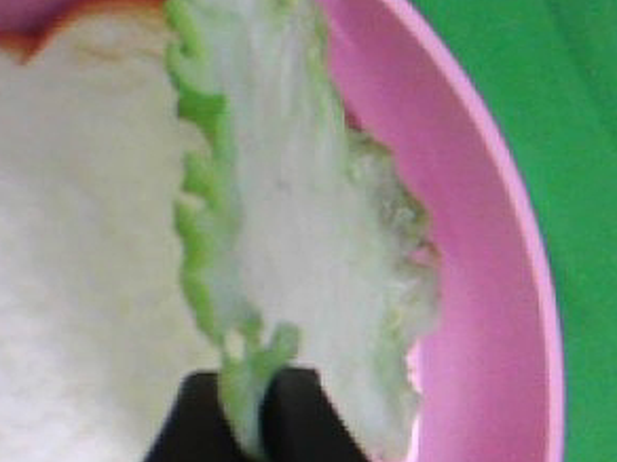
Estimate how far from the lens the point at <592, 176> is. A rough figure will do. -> about 24 cm
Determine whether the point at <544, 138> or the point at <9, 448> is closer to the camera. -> the point at <9, 448>
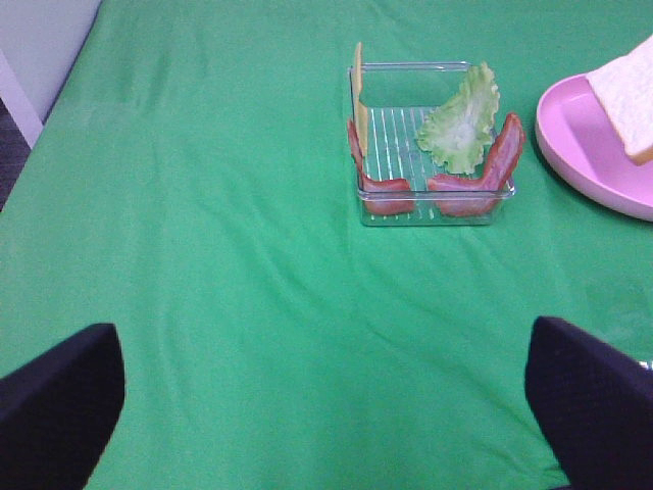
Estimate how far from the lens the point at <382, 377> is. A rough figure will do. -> about 37 cm
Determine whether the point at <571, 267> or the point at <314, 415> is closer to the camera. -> the point at <314, 415>
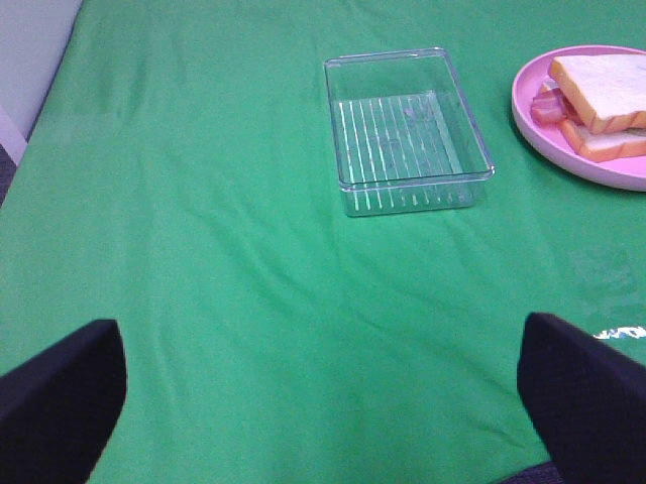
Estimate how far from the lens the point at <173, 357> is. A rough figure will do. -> about 38 cm
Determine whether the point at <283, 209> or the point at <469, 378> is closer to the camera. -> the point at <469, 378>
